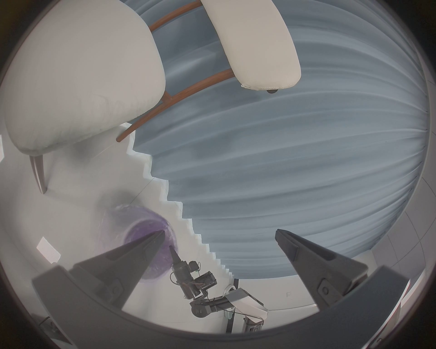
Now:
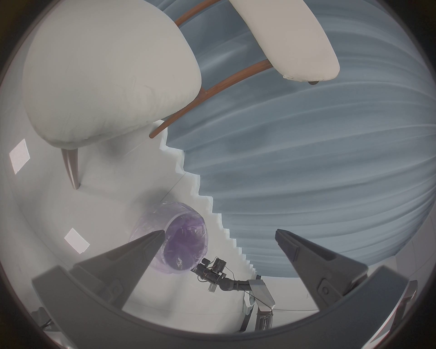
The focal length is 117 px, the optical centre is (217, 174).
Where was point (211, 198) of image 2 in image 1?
[180, 203]
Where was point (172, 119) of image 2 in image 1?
[139, 122]
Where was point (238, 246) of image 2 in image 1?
[211, 251]
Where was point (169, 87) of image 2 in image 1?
[125, 95]
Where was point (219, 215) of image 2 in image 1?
[190, 220]
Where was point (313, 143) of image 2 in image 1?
[276, 149]
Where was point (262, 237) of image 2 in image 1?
[237, 240]
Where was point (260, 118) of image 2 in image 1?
[225, 125]
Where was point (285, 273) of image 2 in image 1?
[262, 275]
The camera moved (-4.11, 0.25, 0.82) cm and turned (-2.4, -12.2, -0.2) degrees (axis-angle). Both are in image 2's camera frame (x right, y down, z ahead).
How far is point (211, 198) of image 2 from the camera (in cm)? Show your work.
Same point in image 1: (180, 203)
Lens distortion: small
Without the rotation = (180, 203) rotated by (2.4, 12.2, 0.2) degrees = (206, 197)
Parallax in x = 206 - 211 = -5 px, too small to triangulate
Depth ≈ 92.6 cm
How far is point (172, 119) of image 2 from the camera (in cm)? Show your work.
Same point in image 1: (139, 122)
Lens distortion: too large to triangulate
Depth ≈ 44.4 cm
